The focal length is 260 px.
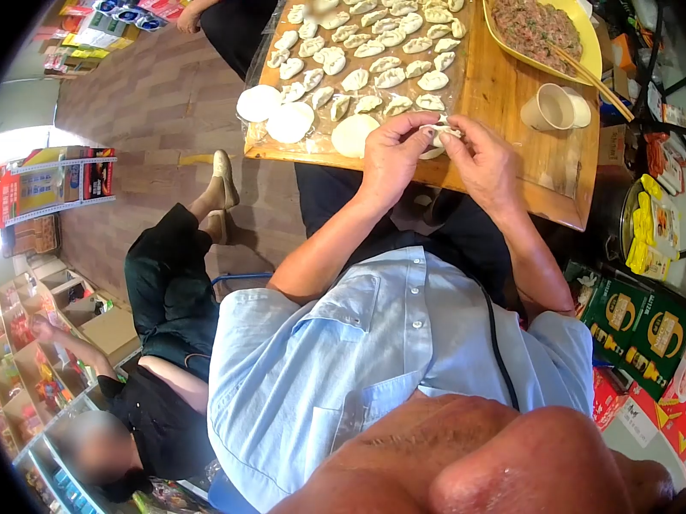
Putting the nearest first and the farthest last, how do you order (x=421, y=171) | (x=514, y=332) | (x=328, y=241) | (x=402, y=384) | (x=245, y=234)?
(x=402, y=384)
(x=514, y=332)
(x=328, y=241)
(x=421, y=171)
(x=245, y=234)

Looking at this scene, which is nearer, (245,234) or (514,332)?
(514,332)

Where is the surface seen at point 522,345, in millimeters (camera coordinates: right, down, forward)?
(193, 97, 225)

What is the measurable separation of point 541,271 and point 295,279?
35.5 cm

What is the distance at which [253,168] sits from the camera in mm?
1128

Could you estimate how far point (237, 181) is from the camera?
119.0cm

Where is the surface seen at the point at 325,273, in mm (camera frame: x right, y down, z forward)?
(-25, 24, 383)

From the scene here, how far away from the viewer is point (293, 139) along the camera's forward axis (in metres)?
0.405

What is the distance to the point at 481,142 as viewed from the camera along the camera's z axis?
248 mm

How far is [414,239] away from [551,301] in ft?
0.924

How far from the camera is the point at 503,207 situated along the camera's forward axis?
27.0 centimetres

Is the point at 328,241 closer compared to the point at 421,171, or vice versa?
the point at 328,241

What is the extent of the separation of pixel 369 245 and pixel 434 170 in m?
0.191

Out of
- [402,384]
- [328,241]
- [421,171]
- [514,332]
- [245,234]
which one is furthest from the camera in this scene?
[245,234]

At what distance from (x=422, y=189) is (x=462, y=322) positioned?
33.21 inches

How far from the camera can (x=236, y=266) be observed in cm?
130.1

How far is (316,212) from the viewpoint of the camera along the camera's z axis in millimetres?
537

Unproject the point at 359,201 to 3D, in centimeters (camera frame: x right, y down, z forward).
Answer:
(2.0, -6.6, 31.2)

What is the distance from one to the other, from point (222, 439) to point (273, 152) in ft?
1.410

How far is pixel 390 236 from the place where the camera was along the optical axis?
0.517 meters

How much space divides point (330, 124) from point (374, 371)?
37.6 cm

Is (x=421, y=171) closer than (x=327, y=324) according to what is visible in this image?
No

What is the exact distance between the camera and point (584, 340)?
243mm
